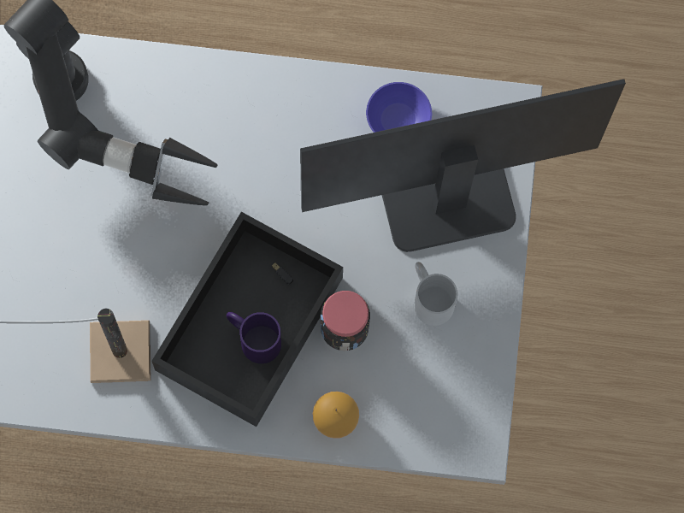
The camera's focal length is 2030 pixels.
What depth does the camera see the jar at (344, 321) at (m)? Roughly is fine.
About 3.4 m
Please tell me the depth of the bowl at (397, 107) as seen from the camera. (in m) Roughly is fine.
About 3.6 m
